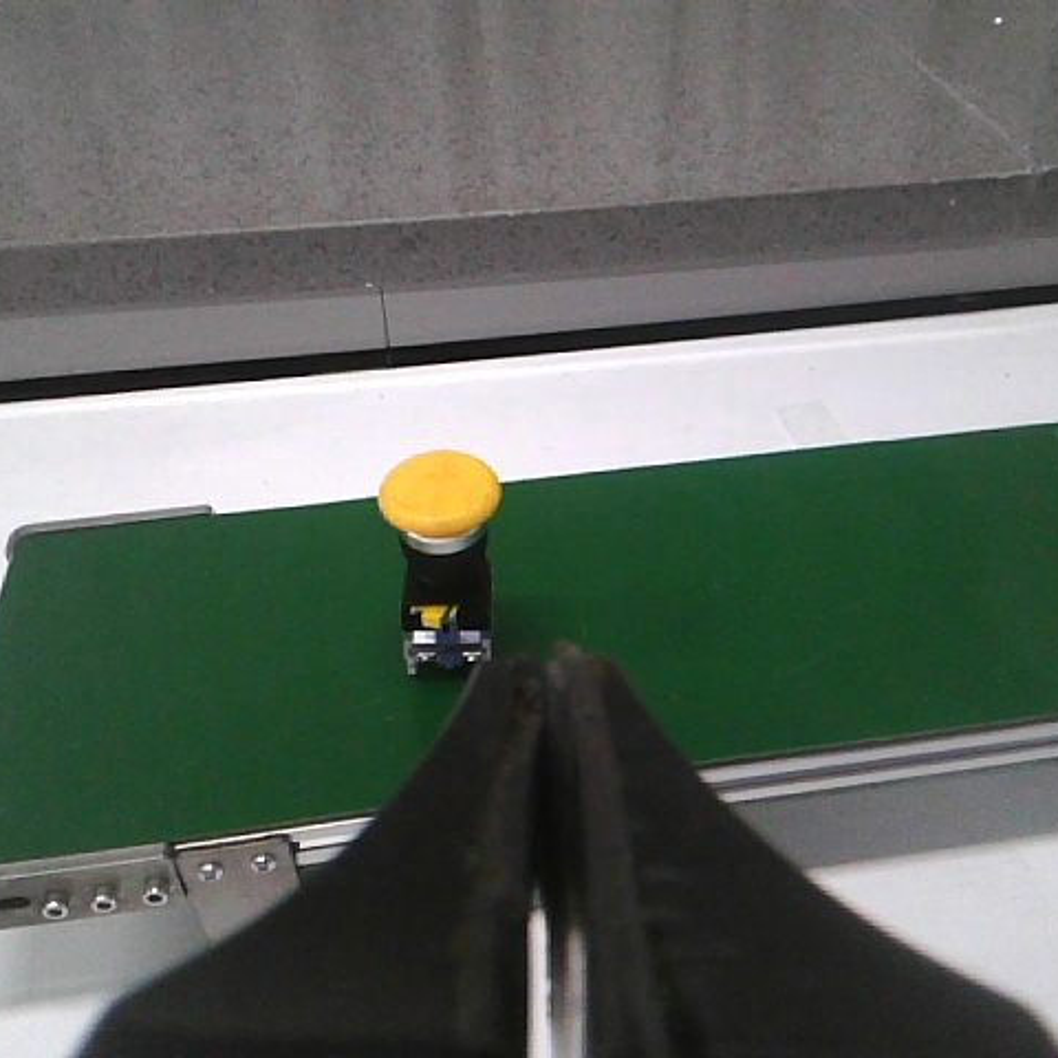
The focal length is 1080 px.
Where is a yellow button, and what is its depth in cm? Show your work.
Position in the image: (439, 494)
Edge pixels: (380, 493), (499, 493)
Size in the image = 499 - 380 = 119 px
True size ~ 3.8 cm
Depth = focal length * true size / size in the image = 1080 * 3.8 / 119 = 34.5 cm
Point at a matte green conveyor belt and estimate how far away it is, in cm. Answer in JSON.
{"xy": [190, 677], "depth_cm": 37.5}
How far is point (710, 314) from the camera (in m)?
0.656
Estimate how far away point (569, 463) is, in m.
0.571
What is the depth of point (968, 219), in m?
0.628
